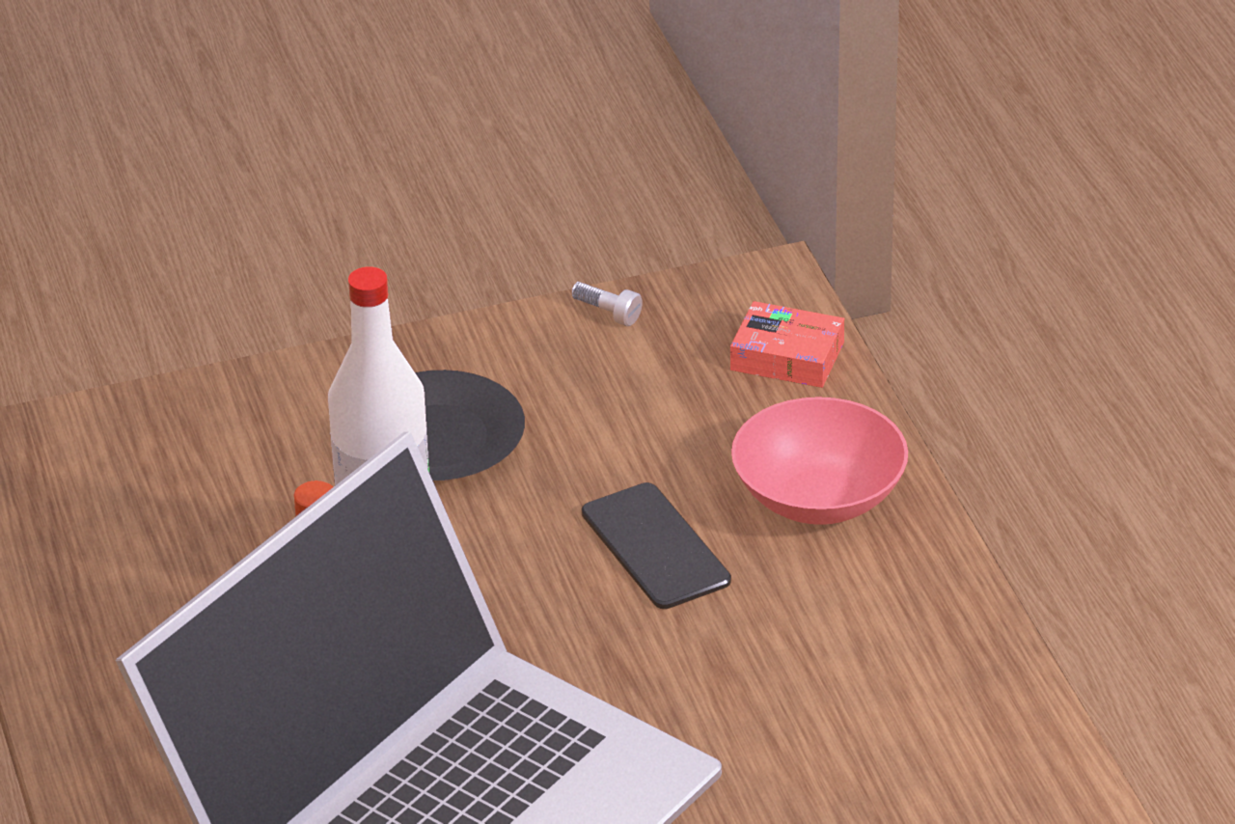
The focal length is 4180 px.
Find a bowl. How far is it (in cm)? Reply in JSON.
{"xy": [819, 458], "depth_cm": 351.6}
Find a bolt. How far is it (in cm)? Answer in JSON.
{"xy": [611, 302], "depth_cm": 366.7}
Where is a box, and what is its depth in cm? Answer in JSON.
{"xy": [787, 343], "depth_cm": 360.4}
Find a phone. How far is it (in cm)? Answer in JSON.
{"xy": [656, 545], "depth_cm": 343.0}
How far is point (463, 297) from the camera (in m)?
4.919
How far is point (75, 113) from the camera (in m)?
5.232
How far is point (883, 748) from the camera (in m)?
3.249
